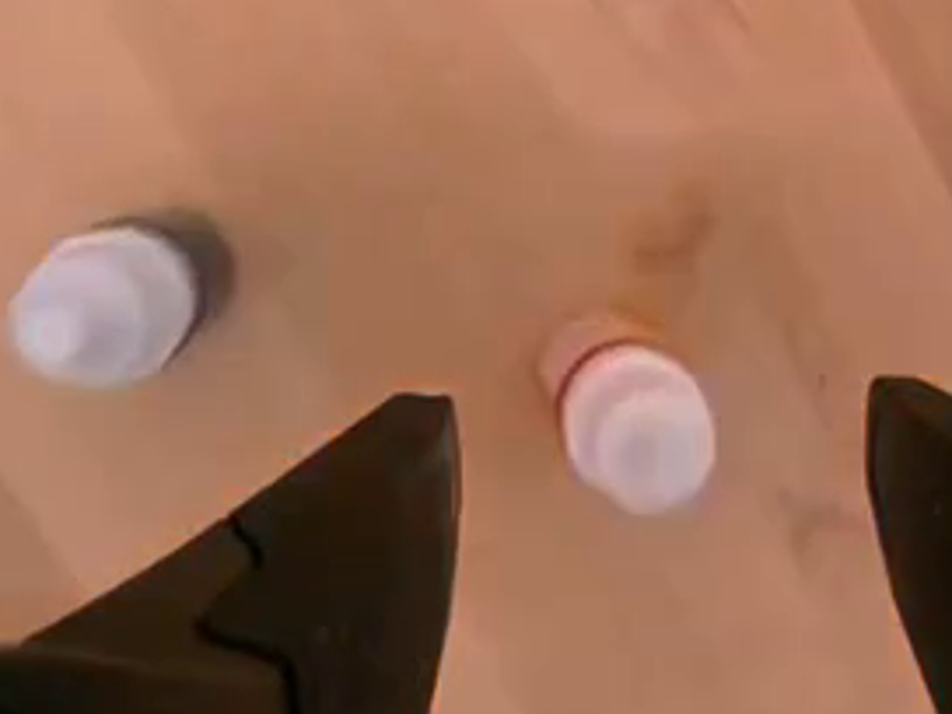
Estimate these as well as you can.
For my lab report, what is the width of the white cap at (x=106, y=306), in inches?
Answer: 0.8 in
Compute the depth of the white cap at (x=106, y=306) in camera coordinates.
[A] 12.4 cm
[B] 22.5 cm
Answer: [A] 12.4 cm
